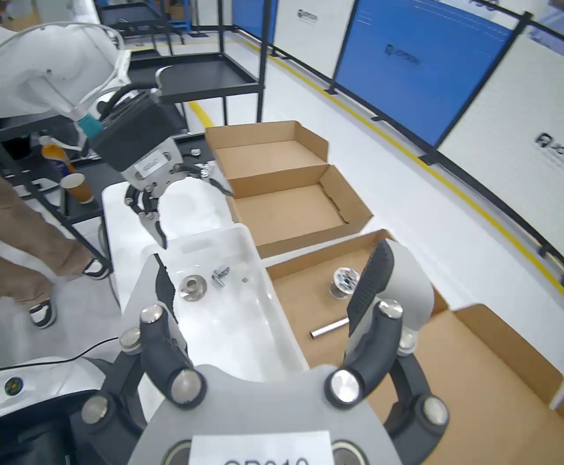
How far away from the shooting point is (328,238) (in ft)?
1.758

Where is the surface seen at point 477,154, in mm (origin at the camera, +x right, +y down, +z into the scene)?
(1452, -522, 1444)

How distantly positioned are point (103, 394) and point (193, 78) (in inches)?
33.43

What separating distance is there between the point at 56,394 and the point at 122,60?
772 mm

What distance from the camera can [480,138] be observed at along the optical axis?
4.612 feet

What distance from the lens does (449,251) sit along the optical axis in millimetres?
1118

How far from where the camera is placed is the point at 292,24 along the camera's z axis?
2371mm

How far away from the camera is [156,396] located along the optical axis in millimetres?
305

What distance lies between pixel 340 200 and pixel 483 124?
5.299 ft

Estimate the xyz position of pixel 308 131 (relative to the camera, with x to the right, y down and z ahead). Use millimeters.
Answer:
(101, -303, 673)

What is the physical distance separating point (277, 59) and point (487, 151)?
2596mm

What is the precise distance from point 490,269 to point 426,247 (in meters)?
0.386

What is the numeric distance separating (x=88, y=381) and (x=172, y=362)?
0.765m

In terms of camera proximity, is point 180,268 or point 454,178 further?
point 454,178

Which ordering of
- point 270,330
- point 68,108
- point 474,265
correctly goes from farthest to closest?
point 474,265 > point 270,330 > point 68,108

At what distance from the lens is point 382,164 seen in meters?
1.539

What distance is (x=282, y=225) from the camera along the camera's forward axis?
0.534 meters

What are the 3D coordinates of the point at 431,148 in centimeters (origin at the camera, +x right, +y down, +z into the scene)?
(126.2, -63.4, 167.2)

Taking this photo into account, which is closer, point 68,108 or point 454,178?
point 68,108

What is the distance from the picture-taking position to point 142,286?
9.1cm

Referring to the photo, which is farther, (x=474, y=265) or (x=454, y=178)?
(x=454, y=178)

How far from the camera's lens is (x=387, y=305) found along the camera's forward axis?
75 mm

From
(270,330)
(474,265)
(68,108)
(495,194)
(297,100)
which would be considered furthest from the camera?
(297,100)
